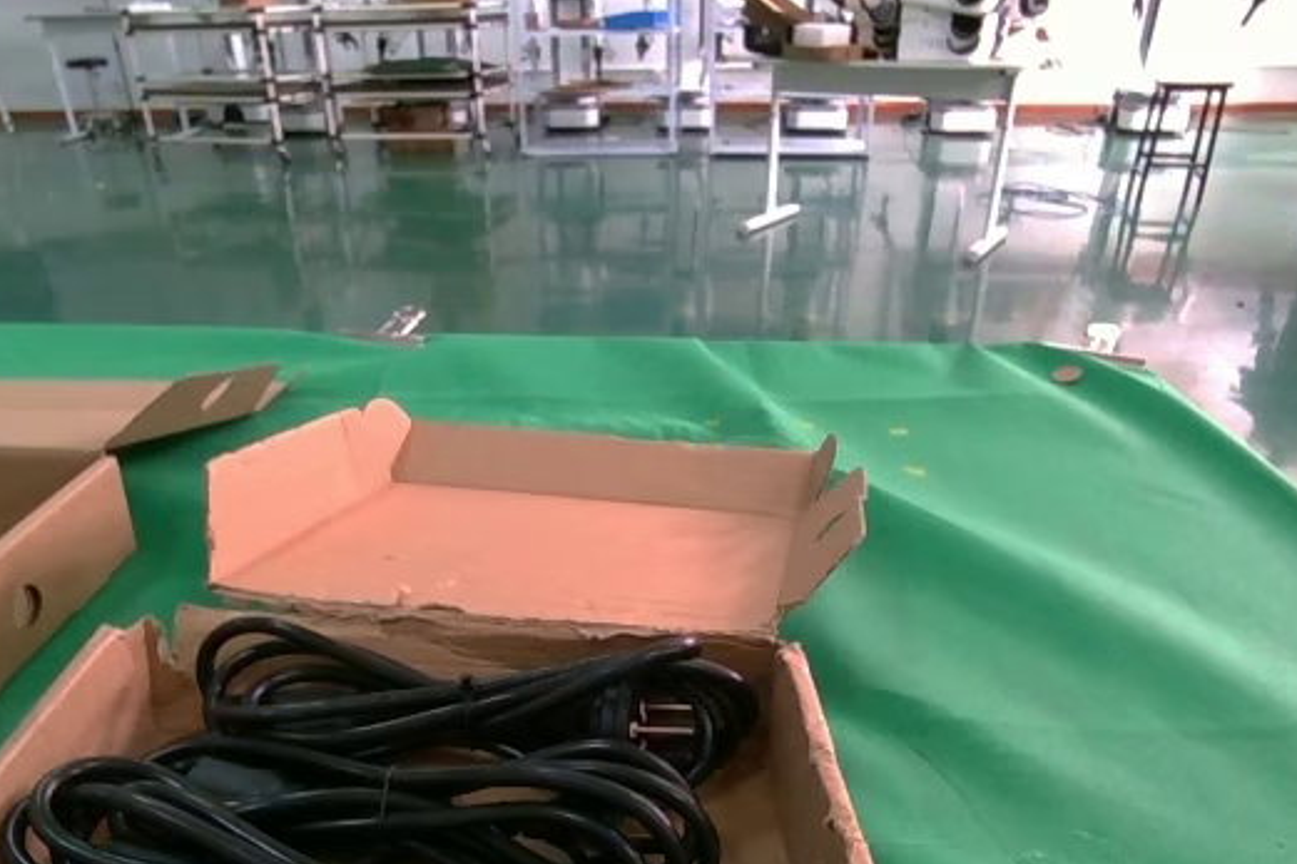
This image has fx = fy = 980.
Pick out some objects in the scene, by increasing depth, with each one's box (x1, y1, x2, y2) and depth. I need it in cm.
white folding table: [739, 60, 1023, 261], 247.8 cm
black stool: [1133, 80, 1232, 207], 347.9 cm
white metal rack: [319, 2, 513, 154], 373.9 cm
white metal rack: [122, 5, 326, 159], 411.2 cm
white folding table: [27, 7, 137, 142], 423.2 cm

